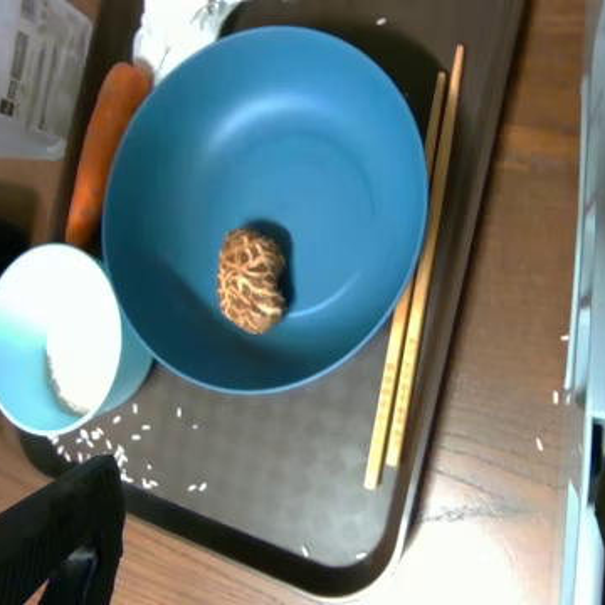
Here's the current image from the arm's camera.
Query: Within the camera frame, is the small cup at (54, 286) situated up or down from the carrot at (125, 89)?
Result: down
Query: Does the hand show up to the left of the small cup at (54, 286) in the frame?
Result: no
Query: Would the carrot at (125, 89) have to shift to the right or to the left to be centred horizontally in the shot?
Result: right
